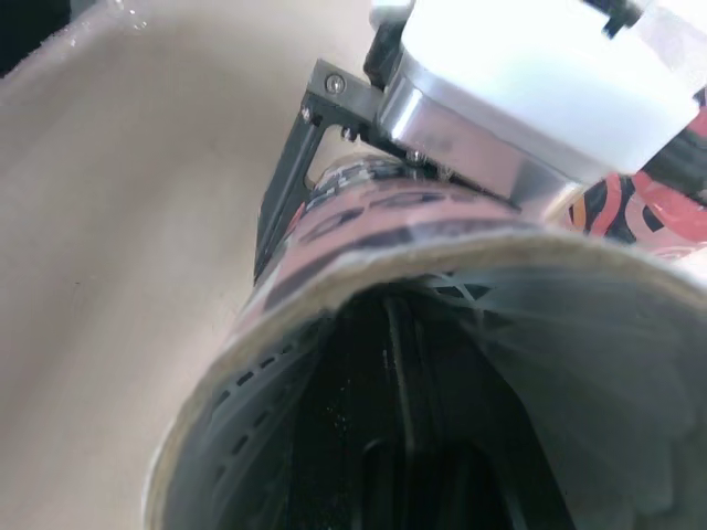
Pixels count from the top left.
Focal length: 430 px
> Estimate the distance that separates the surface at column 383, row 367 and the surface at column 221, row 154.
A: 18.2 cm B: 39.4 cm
A
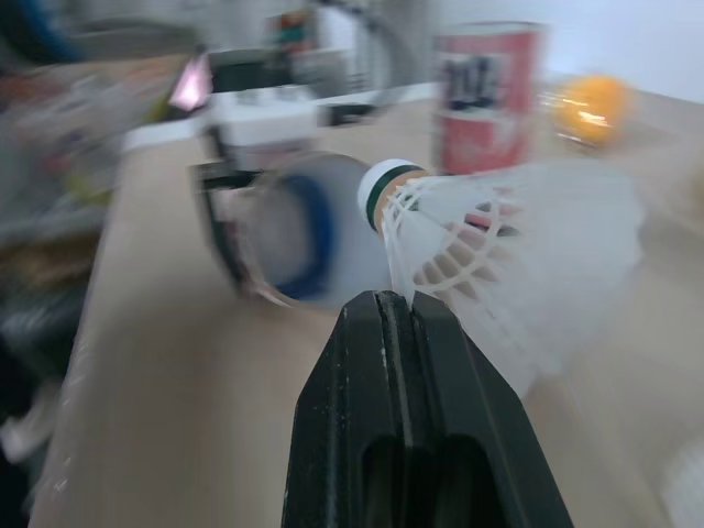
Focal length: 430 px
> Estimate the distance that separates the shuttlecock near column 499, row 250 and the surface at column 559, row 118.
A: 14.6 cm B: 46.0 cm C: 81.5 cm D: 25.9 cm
B
